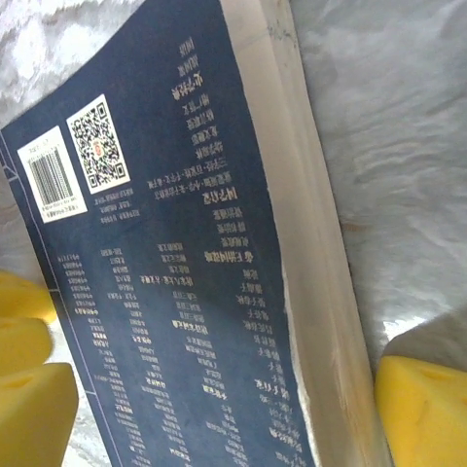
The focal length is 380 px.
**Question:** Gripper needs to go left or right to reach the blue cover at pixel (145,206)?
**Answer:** Easy: left.

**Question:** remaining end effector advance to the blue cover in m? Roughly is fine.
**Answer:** I'd say 0.04m.

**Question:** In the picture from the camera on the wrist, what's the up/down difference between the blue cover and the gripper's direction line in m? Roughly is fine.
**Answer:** That's 0.03m up, gripper frame.

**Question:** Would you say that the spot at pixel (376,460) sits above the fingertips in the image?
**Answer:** No.

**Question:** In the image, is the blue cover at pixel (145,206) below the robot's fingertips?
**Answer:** No.

